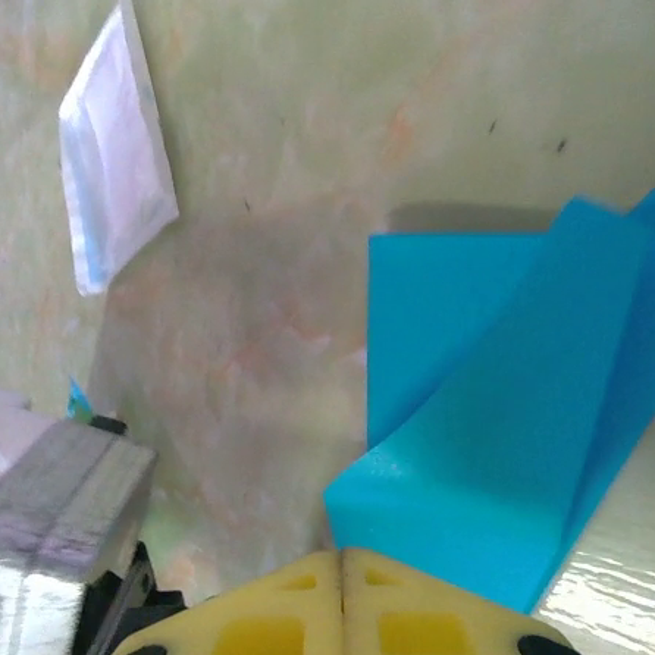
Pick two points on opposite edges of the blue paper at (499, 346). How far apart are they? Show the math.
Actual size ≈ 7.2 cm
Opposite edges: (370, 267), (641, 433)
Apparent size = √((641 − 370)² + (433 − 267)²) = 318 px
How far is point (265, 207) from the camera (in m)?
0.185
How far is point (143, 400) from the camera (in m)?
0.266
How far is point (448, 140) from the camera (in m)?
0.132
